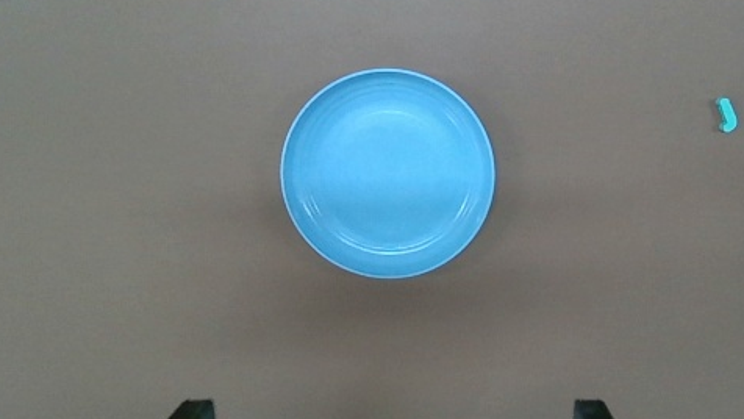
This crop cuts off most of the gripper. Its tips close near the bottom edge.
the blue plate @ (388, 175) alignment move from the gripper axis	left by 3 cm, up by 3 cm
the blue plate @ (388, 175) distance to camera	58 cm
